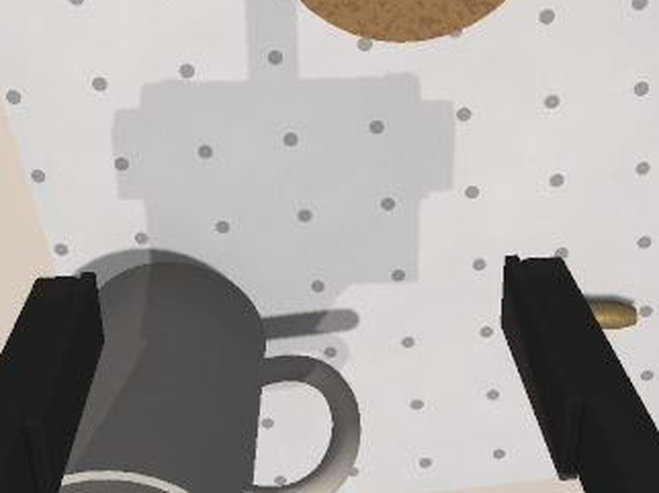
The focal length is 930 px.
what depth is the mug at 181,442 at
Answer: The mug at 181,442 sits about 28 cm away.
Which is nearest the camera out of the spot at 279,25 and the spot at 473,424?
Answer: The spot at 279,25, I think.
What depth would a depth sensor at the camera report for the spot at 655,142?
Answer: Estimated at 34 cm.
Check whether the distance from the camera to the spot at 391,442 is below 99 cm. True or false?
Answer: true
Tell me the distance between the camera and the spot at 305,324.
Answer: I'd estimate 38 cm.
What depth does the camera see the spot at 179,52 at?
Answer: Depth: 32 cm.
